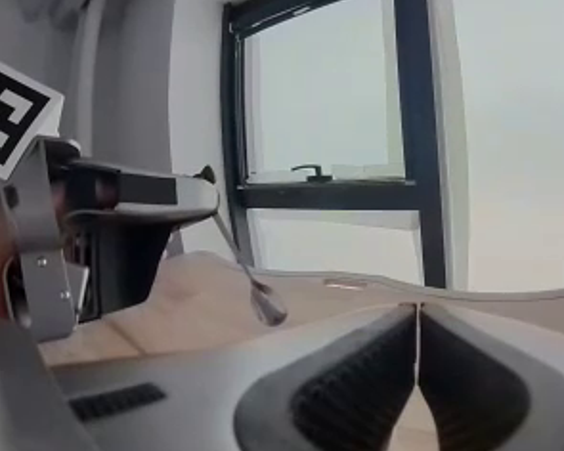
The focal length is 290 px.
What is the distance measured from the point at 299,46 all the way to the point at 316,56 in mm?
104

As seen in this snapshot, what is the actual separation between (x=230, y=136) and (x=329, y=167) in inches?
20.06

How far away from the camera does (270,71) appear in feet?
3.994

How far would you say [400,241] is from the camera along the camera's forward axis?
0.978m

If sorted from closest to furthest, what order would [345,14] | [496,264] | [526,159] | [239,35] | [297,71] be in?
[526,159], [496,264], [345,14], [297,71], [239,35]

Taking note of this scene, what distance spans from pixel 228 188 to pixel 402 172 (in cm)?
80.6

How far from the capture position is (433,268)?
32.97 inches

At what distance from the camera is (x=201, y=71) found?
1237 mm

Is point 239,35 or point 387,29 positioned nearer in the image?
point 387,29

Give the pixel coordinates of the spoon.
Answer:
(264,304)

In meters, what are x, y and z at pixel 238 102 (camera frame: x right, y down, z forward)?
(-0.227, -0.544, 1.321)

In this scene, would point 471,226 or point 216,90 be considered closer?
point 471,226

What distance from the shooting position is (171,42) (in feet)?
3.663

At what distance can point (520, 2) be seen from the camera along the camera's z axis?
49.1cm

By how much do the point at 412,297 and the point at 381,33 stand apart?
34.61 inches

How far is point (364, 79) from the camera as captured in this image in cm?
92.9

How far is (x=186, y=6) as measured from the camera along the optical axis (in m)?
1.121

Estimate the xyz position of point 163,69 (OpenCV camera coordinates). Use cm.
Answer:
(-53.6, -60.2, 117.0)
